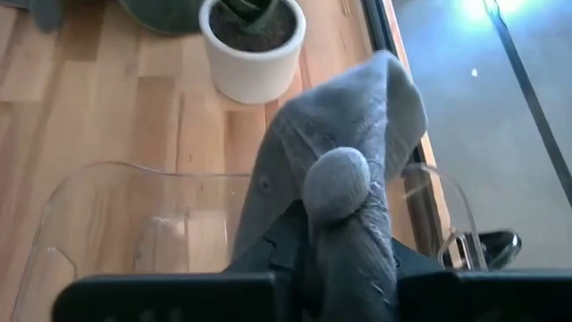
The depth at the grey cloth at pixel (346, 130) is 106mm.
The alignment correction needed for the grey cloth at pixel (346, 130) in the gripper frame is 10mm right and 29mm up.
